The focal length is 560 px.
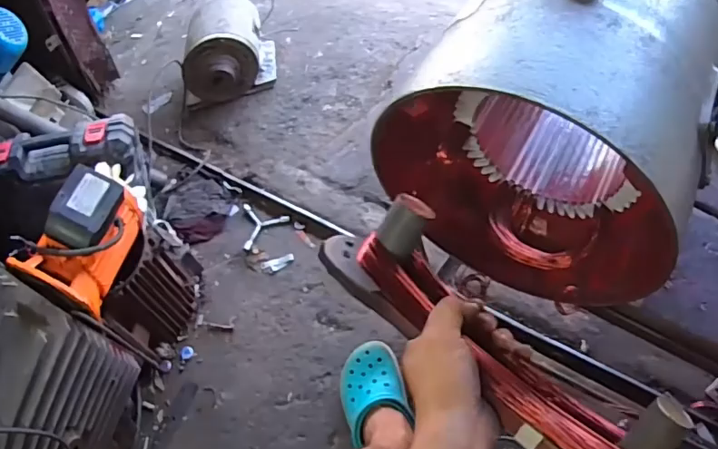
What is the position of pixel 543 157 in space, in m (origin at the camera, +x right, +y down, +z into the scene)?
(0.215, -0.082, 0.633)

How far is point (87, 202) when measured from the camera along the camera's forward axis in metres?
0.819

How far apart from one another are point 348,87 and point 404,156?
962 millimetres

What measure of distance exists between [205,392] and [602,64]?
91.0cm

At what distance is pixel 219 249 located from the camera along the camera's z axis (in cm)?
119.4

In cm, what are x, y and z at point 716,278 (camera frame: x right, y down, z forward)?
(43.2, 6.1, 57.8)

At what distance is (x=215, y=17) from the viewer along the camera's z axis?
137.6 cm

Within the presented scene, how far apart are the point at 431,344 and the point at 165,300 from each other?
0.766 m

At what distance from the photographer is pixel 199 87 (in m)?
1.415

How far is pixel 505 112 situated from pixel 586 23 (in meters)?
0.197

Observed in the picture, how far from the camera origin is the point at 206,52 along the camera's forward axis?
136.2 centimetres

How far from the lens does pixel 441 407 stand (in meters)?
0.377

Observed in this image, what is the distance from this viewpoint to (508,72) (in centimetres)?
39.4

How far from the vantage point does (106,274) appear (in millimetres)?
881

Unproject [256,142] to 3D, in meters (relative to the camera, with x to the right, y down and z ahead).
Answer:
(-0.264, -0.206, 1.391)

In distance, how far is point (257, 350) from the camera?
41.62 inches

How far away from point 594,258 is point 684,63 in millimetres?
233
